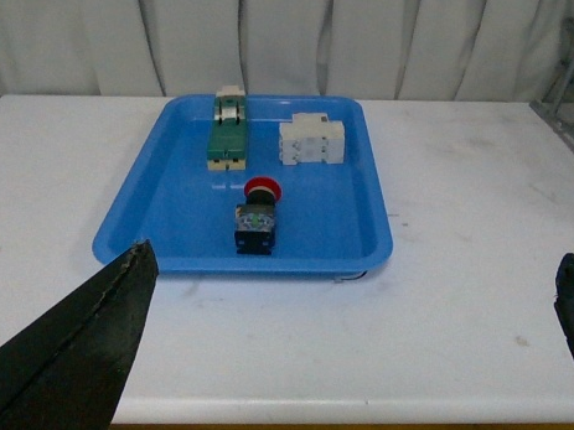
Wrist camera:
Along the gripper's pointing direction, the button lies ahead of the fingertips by 287mm.
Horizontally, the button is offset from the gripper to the left.
